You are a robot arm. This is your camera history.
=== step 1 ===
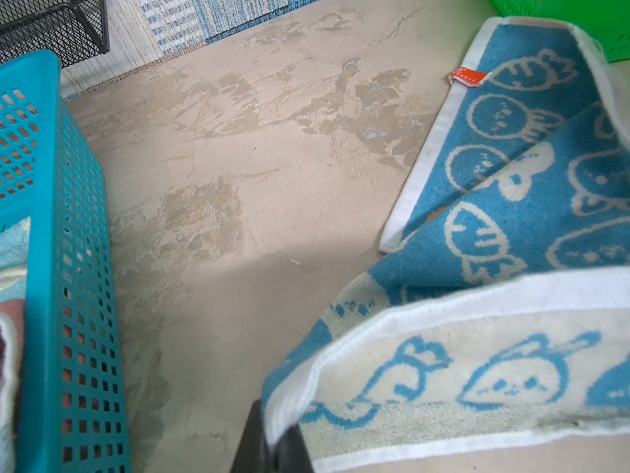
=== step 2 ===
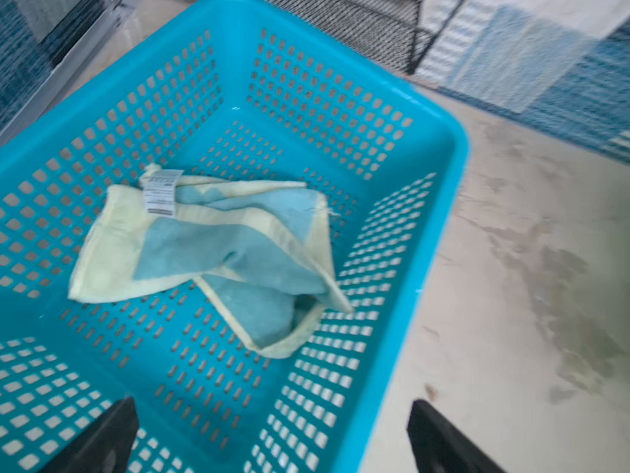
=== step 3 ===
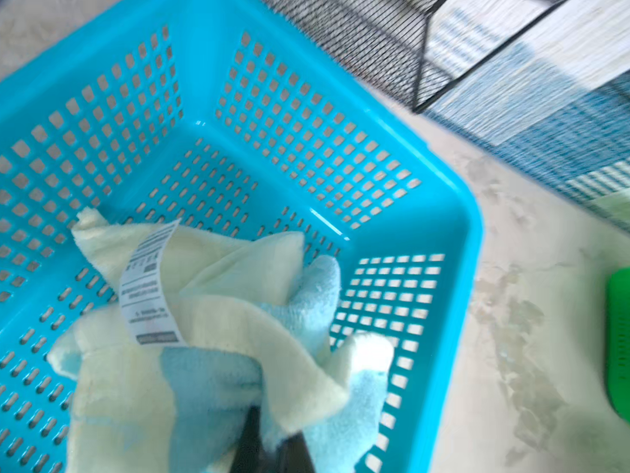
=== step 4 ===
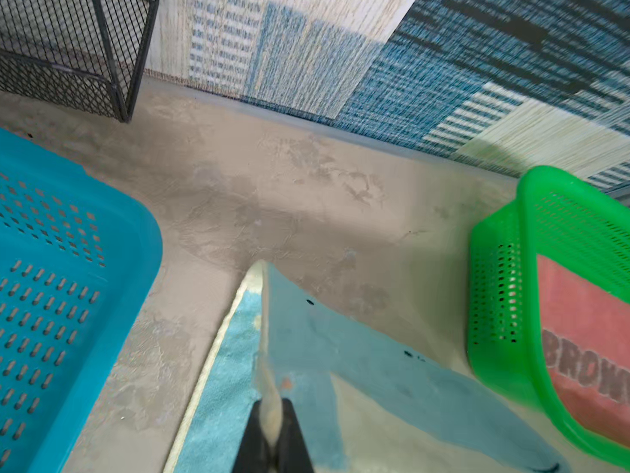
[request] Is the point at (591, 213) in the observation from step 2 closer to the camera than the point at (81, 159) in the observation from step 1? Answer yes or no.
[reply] No.
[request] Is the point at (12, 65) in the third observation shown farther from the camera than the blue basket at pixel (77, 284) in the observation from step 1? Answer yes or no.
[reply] Yes.
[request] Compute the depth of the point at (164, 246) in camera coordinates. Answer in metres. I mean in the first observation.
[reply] 0.24 m.
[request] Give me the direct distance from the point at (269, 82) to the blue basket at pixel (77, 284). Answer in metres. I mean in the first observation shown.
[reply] 0.27 m.
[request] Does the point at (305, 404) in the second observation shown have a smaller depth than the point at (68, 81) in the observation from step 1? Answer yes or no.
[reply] Yes.
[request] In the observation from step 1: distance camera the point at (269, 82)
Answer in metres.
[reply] 0.32 m.
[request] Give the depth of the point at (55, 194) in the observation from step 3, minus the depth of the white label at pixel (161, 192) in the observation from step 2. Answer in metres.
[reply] -0.08 m.
